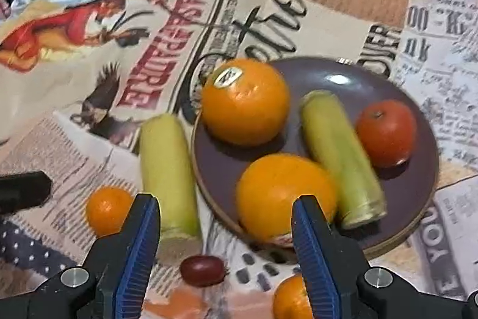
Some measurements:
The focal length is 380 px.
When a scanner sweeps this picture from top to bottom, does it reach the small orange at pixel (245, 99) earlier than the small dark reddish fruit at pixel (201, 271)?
yes
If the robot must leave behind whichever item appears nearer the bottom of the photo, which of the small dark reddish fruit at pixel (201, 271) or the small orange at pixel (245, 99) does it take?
the small orange
